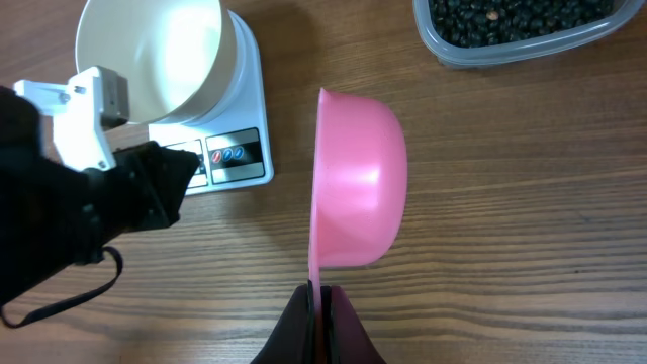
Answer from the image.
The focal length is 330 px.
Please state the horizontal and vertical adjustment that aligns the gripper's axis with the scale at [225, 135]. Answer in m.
0.109 m to the left, 0.036 m down
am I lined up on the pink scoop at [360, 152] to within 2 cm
no
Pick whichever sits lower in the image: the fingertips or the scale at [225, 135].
the fingertips
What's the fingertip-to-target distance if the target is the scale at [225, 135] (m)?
roughly 0.309 m
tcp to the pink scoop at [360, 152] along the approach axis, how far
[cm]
roughly 2.0 cm
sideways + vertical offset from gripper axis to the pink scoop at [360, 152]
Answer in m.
0.012 m to the right, 0.039 m up
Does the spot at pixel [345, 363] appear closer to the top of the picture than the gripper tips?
no
